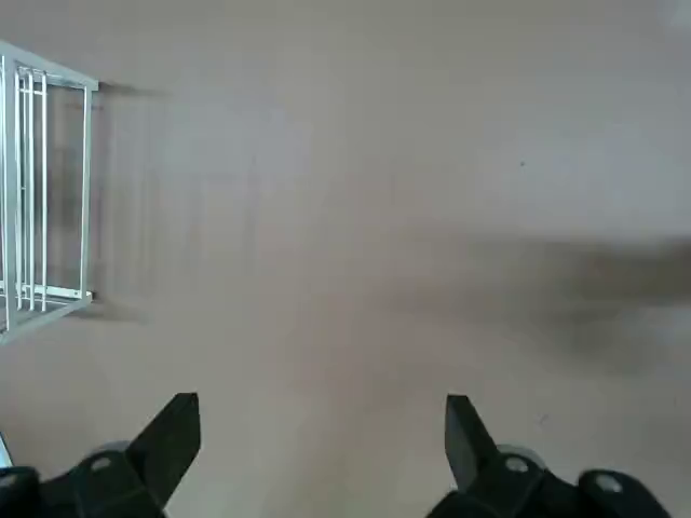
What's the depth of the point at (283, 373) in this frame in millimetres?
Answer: 643 mm
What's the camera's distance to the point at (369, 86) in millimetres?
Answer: 567 mm
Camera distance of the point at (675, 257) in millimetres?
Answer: 608 mm
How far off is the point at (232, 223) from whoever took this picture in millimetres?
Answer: 602 mm
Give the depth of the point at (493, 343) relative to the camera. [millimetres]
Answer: 633 mm
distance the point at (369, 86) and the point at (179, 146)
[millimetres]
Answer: 276 mm
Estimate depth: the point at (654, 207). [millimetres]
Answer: 595 mm
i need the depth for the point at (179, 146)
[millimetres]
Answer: 583 mm
